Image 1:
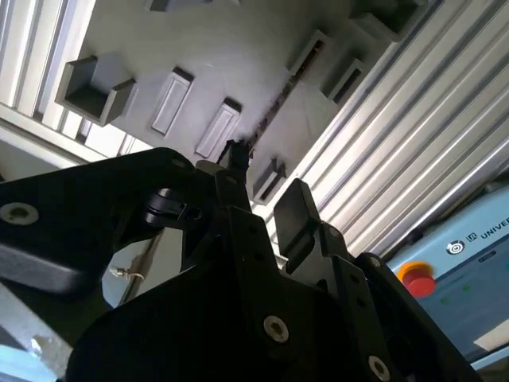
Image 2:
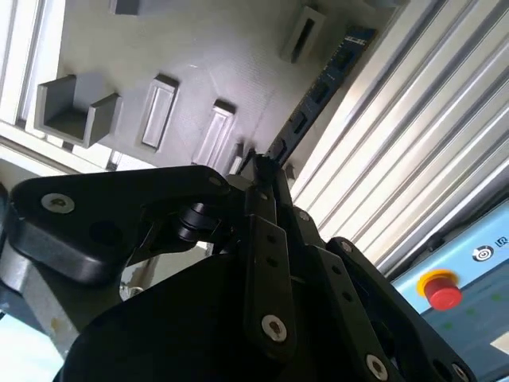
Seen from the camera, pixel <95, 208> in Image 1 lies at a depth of 3in.
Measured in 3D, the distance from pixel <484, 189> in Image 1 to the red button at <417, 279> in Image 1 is 4in.
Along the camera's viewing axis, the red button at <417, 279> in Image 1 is 12in out.
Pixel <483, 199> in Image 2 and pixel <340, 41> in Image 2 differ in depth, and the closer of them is pixel <340, 41> in Image 2.
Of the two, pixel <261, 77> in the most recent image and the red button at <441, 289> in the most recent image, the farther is the red button at <441, 289> in the most recent image.
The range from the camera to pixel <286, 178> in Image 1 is 11in.
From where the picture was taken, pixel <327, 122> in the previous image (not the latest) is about 11in away.
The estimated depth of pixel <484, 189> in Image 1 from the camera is 12in.
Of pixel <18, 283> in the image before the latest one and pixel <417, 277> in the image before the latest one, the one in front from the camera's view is pixel <18, 283> in the image before the latest one.
